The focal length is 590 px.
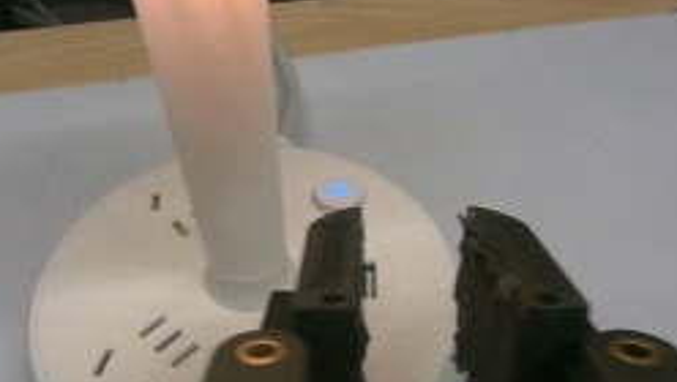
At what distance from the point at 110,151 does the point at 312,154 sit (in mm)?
97

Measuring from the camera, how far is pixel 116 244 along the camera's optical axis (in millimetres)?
171

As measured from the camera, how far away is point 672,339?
0.183 metres

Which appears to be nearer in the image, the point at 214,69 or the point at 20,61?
the point at 214,69

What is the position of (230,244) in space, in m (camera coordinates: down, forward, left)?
(0.013, 0.142, 0.026)

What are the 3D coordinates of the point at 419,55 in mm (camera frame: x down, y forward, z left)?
(-68, 306, -41)

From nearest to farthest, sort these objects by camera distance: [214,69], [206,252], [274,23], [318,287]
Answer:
[318,287] → [214,69] → [206,252] → [274,23]

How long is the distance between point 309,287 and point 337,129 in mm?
182

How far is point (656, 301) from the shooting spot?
194mm

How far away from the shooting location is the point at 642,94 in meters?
0.284

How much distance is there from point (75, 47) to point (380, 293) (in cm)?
26.4

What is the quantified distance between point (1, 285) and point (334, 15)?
25.1 cm

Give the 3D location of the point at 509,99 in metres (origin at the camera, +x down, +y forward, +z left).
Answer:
(-0.042, 0.279, -0.080)

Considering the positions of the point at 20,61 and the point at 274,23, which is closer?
the point at 20,61

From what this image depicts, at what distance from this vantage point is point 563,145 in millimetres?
254

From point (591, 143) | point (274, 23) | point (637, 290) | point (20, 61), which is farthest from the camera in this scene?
point (274, 23)

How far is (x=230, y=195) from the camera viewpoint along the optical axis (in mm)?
131

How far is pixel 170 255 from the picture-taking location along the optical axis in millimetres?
168

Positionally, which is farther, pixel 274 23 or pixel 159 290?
pixel 274 23

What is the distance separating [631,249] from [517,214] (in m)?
0.043

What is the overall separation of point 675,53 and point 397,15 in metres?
0.159

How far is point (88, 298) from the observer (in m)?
0.156

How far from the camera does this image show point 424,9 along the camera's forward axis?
1.257ft
